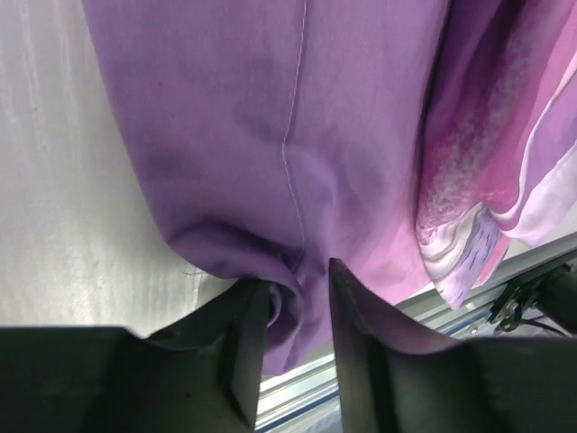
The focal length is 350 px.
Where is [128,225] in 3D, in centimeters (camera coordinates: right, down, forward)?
(-4.5, 0.2, 9.7)

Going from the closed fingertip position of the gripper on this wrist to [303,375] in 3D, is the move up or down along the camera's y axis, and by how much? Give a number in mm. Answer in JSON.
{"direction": "down", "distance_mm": 88}

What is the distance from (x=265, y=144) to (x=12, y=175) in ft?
0.204

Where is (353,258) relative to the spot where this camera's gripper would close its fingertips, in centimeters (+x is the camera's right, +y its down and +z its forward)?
(2.8, 0.0, 1.8)

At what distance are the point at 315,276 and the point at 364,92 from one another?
2.96 inches

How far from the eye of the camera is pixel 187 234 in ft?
0.356

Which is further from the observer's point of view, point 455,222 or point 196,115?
point 455,222

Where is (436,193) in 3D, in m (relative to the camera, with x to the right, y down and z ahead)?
(0.065, -0.011, 0.159)

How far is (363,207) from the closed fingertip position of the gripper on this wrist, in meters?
0.037

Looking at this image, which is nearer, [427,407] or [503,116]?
[427,407]

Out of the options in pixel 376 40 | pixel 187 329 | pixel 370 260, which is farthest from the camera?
pixel 370 260

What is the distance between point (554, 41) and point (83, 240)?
16.5cm

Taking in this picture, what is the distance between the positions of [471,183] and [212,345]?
13.7 centimetres

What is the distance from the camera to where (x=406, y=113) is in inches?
5.22

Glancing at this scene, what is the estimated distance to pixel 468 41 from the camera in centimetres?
12.0

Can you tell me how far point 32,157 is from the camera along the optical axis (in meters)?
0.075

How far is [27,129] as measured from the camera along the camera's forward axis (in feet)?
0.233

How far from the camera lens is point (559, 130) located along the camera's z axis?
186 millimetres

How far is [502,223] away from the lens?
7.70 inches

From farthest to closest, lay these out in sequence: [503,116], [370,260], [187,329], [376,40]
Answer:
[370,260] > [503,116] > [376,40] > [187,329]

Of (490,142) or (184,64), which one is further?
(490,142)

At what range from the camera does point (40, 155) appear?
0.247ft

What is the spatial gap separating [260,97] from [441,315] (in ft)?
0.935

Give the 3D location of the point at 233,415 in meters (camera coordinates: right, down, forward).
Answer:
(-0.012, 0.041, 0.072)

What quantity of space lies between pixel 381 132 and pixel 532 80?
0.185 ft

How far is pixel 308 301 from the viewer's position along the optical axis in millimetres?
153

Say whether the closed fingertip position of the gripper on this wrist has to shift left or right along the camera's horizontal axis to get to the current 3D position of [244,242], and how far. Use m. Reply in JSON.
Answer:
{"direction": "left", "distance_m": 0.017}
